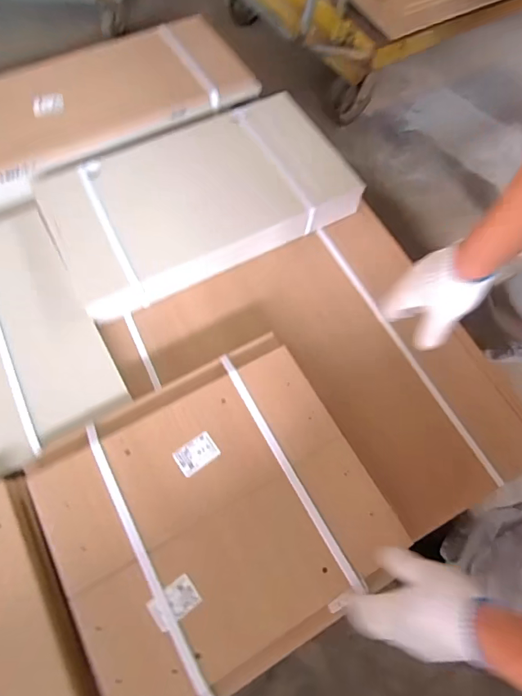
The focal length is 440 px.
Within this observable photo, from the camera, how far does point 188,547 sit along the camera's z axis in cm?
60.8

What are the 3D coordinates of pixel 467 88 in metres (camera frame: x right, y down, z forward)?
(0.711, -0.896, 1.521)

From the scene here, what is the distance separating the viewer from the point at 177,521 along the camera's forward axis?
620 millimetres

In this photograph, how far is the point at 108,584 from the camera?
0.58 m

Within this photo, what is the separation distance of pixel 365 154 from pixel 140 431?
44.95 inches

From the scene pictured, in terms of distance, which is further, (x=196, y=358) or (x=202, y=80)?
(x=202, y=80)

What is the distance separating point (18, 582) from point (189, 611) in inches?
9.60

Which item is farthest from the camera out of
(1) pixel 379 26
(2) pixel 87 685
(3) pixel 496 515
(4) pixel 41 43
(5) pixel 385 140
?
(4) pixel 41 43

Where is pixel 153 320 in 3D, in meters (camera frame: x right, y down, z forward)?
(-0.200, -0.051, 0.817)

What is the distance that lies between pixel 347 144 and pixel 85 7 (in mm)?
1035

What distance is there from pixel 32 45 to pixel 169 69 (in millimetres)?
1007

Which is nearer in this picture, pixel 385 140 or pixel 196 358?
pixel 196 358

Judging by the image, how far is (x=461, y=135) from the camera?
57.34 inches

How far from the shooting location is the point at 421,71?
1.47 meters

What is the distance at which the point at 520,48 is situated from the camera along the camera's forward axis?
4.862 feet

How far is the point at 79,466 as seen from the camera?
640 mm

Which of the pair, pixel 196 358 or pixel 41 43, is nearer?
pixel 196 358

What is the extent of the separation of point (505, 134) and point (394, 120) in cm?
37.3

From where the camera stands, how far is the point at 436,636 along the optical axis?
0.44 metres

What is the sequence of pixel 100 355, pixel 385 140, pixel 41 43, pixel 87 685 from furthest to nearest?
pixel 41 43 > pixel 385 140 > pixel 100 355 > pixel 87 685

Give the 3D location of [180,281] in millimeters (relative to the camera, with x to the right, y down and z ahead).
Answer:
(-148, -121, 809)

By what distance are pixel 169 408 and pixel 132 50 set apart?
841 millimetres

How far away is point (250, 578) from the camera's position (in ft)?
1.96
